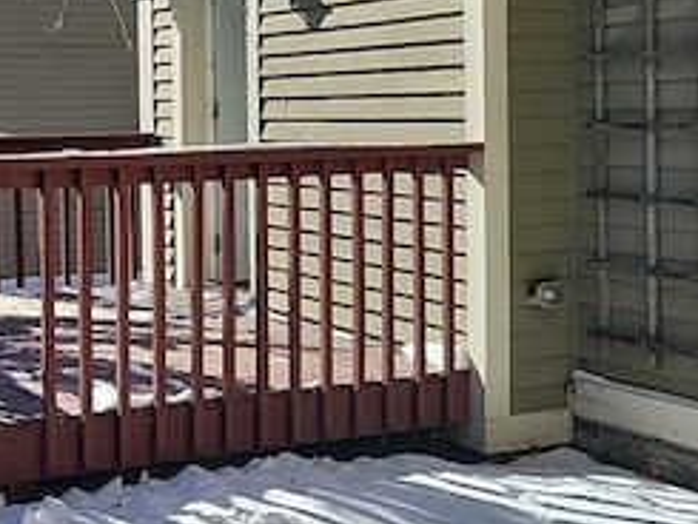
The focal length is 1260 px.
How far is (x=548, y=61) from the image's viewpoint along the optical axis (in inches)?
195

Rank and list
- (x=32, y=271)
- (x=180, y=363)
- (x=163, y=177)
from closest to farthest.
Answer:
(x=163, y=177)
(x=180, y=363)
(x=32, y=271)

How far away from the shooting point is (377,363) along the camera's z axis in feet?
16.5

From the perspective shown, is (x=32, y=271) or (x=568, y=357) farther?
(x=32, y=271)

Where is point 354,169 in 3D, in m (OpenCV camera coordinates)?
(0.02, -0.34, 4.65)

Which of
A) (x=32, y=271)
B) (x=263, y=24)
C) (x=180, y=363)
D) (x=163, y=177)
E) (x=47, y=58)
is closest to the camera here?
(x=163, y=177)

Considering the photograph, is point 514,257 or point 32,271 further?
point 32,271

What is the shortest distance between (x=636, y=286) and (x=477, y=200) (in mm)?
644

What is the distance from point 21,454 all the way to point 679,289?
93.8 inches

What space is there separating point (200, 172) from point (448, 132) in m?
1.18

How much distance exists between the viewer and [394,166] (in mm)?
4745

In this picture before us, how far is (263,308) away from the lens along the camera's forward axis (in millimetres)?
4489

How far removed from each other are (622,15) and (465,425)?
1.64 meters

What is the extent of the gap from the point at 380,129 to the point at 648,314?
4.47 feet

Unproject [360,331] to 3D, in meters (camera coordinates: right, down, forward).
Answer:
(0.03, 0.25, 4.74)

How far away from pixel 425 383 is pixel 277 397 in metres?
0.65

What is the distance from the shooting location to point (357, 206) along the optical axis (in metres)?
4.62

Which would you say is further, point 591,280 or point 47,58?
point 47,58

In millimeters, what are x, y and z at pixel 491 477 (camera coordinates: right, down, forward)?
(485, 751, 4642)

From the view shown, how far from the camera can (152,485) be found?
4.21 m

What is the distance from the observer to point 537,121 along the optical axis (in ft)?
16.3

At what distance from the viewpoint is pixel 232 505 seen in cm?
401

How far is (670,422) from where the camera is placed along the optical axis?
4796 mm
